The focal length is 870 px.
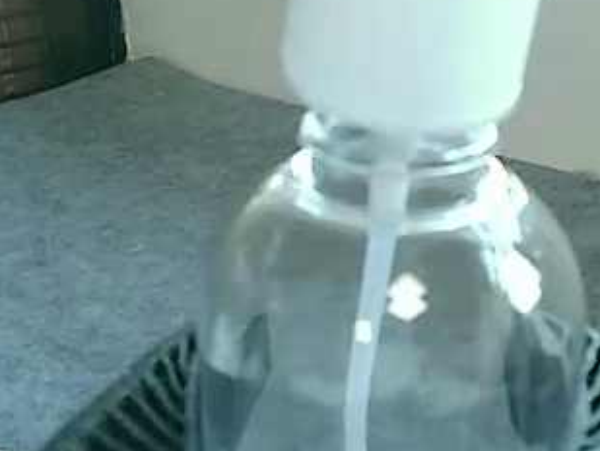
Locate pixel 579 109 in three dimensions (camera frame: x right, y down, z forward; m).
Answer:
(0.169, -0.069, 0.513)

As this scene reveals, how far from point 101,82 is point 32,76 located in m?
0.08

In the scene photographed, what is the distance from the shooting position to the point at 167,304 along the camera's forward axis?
1.423 feet

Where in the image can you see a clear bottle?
(385, 335)

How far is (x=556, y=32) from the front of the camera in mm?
508

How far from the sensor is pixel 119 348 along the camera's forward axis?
405mm

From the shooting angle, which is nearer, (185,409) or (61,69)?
(185,409)

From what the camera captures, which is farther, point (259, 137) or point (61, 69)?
point (61, 69)

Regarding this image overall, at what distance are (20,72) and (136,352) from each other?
1.552 feet

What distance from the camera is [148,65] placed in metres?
0.79

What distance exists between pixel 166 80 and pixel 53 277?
12.32 inches

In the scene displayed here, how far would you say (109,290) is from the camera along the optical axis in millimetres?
450

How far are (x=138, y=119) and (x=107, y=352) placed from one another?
0.993 feet

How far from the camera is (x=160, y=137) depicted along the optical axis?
2.078 feet

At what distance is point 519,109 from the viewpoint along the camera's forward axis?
54.4 centimetres

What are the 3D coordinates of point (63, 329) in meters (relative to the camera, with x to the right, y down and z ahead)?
(-0.109, 0.047, 0.423)

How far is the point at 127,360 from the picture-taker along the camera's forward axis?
15.61 inches
